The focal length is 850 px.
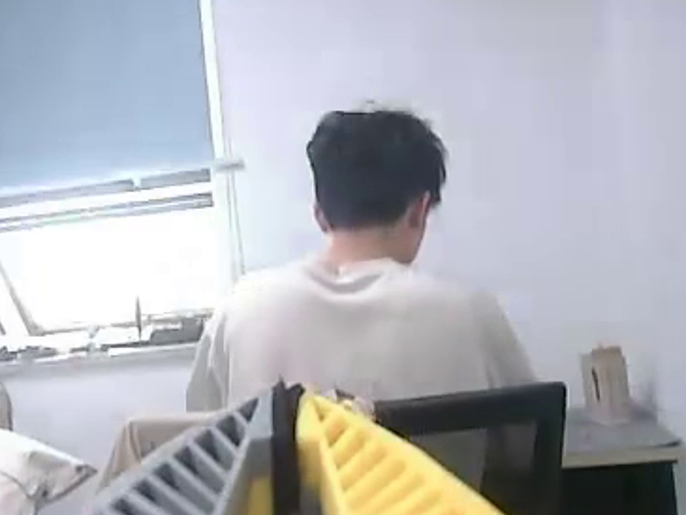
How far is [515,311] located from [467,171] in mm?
373

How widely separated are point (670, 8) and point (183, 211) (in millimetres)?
1316

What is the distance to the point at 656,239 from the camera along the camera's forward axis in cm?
211.1

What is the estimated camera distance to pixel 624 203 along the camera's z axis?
213.7 centimetres

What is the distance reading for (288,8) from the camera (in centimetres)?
226.5

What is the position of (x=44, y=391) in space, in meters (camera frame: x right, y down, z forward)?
(-0.775, 0.348, 2.218)

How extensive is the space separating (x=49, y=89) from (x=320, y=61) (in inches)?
29.32

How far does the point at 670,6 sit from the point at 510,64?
1.287 ft

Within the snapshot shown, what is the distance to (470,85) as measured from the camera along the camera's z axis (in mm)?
2201

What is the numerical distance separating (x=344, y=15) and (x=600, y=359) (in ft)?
3.559

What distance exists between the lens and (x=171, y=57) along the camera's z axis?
2.299 meters

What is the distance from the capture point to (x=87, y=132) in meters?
2.301

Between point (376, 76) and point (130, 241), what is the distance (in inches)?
31.41

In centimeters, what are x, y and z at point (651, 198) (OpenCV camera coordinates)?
(76.2, -14.6, 212.8)

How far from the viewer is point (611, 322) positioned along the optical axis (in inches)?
83.47

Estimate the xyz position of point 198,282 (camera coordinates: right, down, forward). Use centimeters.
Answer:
(-39.0, 6.8, 229.5)

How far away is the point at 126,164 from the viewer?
2285 mm

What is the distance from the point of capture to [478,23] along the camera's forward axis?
221.1 cm
